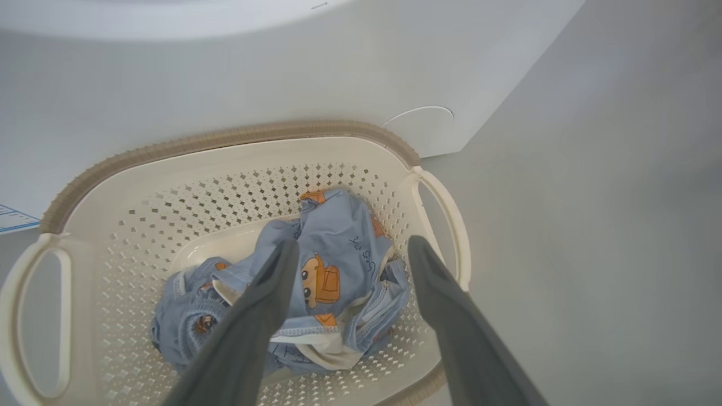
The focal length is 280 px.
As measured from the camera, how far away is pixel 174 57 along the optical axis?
0.521ft

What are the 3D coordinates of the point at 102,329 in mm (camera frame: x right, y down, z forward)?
(-189, 96, 197)

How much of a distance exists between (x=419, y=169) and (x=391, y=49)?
96 mm

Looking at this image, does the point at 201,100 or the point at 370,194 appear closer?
the point at 201,100

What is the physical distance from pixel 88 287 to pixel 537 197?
0.509 metres

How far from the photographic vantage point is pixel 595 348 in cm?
32.2

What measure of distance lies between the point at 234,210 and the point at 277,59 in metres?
0.179

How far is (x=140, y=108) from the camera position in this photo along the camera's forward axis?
7.13 inches

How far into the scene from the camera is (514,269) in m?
0.355

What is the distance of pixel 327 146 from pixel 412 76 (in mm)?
96

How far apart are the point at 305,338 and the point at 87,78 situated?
0.714 ft

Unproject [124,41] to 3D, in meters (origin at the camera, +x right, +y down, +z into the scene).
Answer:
(-0.126, -0.085, 0.144)

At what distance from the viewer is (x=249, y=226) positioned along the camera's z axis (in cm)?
32.4

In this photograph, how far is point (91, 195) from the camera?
0.193 metres

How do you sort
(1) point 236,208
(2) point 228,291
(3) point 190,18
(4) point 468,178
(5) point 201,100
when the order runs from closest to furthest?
1. (3) point 190,18
2. (5) point 201,100
3. (2) point 228,291
4. (1) point 236,208
5. (4) point 468,178

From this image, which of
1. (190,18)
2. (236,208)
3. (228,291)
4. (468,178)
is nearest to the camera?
(190,18)

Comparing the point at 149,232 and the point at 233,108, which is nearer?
the point at 233,108

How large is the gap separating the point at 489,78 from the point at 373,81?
0.119 metres

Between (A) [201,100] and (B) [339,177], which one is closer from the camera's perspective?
(A) [201,100]

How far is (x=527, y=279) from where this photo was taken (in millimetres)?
350

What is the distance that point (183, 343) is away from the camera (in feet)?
0.749

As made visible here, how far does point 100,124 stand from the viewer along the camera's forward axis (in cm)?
18.1

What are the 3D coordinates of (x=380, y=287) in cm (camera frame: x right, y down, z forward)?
(1.8, 8.0, 25.2)
